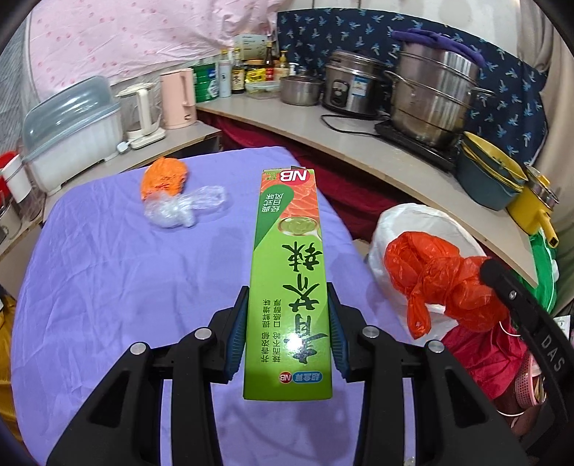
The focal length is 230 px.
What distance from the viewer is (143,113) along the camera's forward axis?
55.9cm

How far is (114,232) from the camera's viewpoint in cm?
32.1

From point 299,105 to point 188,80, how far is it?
17.81 inches

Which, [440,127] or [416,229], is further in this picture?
[440,127]

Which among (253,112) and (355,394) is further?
(253,112)

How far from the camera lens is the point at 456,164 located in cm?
49.9

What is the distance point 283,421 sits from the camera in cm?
17.3

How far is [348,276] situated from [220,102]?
0.895 meters

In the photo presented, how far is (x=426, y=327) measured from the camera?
0.143 meters

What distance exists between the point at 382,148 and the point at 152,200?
581mm

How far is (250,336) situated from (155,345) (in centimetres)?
20.2

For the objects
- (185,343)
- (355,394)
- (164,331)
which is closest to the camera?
(185,343)

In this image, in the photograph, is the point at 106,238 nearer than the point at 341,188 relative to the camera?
Yes

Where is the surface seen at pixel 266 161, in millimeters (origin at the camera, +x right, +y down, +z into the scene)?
(-48, -169, 516)

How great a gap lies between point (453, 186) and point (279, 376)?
2.068 feet

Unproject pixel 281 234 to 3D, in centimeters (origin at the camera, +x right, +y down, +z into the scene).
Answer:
(-0.3, 0.1, 12.6)

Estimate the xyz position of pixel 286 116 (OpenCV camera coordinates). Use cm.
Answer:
(-0.1, -39.0, 68.7)

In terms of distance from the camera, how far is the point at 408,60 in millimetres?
422

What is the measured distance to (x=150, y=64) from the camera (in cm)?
61.1

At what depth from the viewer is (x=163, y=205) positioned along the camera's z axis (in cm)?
31.8

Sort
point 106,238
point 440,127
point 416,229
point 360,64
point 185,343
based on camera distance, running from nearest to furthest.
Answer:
point 185,343, point 106,238, point 416,229, point 440,127, point 360,64

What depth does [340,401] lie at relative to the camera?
0.191m

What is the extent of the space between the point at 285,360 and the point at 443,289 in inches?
5.53
